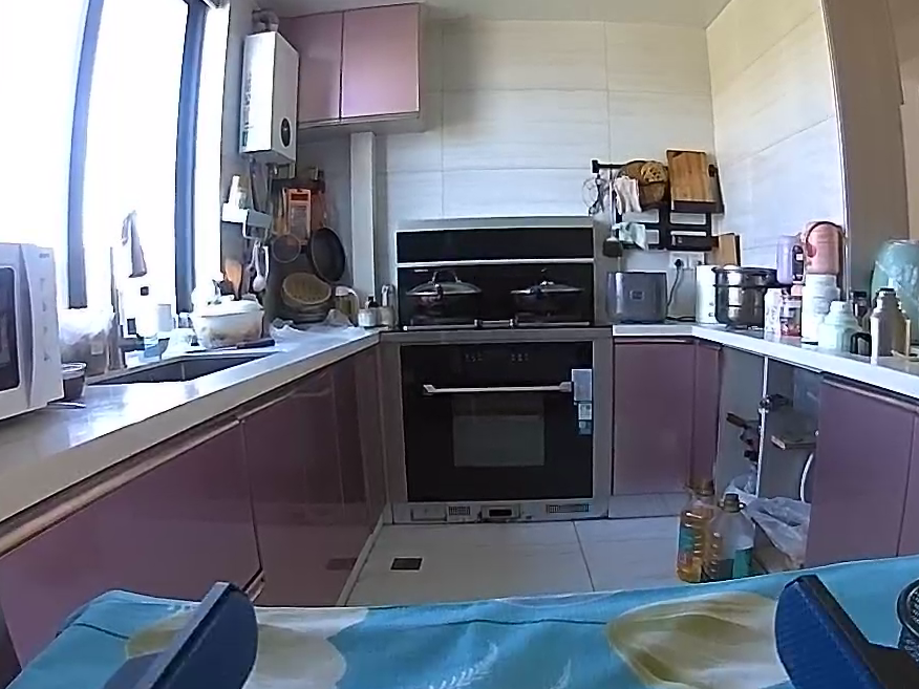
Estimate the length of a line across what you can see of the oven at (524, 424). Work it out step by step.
Actual size ≈ 87.0 cm
Edges: (388, 427), (609, 423)
Size in the image = √((609 - 388)² + (427 - 423)²) = 221 px
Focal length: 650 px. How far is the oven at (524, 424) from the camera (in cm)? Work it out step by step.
Depth = focal length × actual size / size in the image = 650 × 87.0 / 221 = 255.9 cm
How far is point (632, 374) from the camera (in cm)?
249.6
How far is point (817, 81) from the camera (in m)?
1.79
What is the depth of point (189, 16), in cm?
196.9
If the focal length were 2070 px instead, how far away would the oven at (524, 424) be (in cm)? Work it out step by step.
Depth = focal length × actual size / size in the image = 2070 × 87.0 / 221 = 814.9 cm
